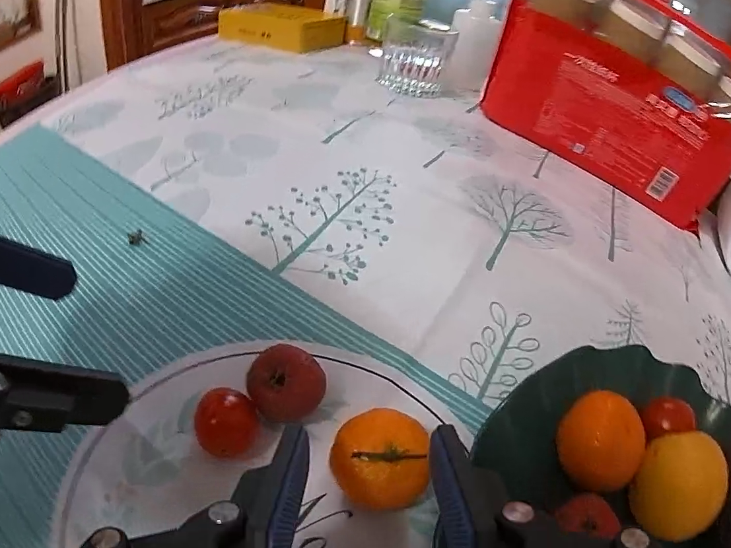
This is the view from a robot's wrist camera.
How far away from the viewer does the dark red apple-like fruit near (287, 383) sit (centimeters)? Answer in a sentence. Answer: In camera coordinates, the dark red apple-like fruit near (287, 383) has a depth of 15.5 centimeters.
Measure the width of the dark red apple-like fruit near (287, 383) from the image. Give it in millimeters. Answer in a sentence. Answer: The true width of the dark red apple-like fruit near (287, 383) is 31 millimeters.
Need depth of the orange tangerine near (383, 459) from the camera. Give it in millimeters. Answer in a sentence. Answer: The distance from the camera to the orange tangerine near (383, 459) is 135 millimeters.
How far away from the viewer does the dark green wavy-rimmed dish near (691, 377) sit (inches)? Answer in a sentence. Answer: The distance from the camera to the dark green wavy-rimmed dish near (691, 377) is 7.4 inches.
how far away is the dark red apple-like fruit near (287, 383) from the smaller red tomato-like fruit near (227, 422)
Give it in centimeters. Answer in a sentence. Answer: Measured in 3D, the distance from the smaller red tomato-like fruit near (227, 422) to the dark red apple-like fruit near (287, 383) is 2.8 centimeters.
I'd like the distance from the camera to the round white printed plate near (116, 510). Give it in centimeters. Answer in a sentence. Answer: The z-distance from the camera to the round white printed plate near (116, 510) is 13.4 centimeters.
